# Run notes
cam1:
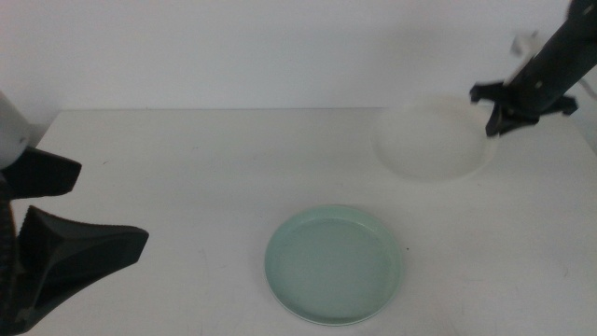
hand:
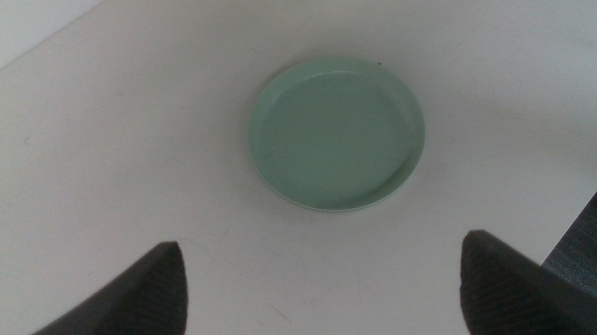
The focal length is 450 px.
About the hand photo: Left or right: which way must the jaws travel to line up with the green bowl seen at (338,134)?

right

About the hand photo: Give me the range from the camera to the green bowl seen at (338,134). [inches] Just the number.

19.9

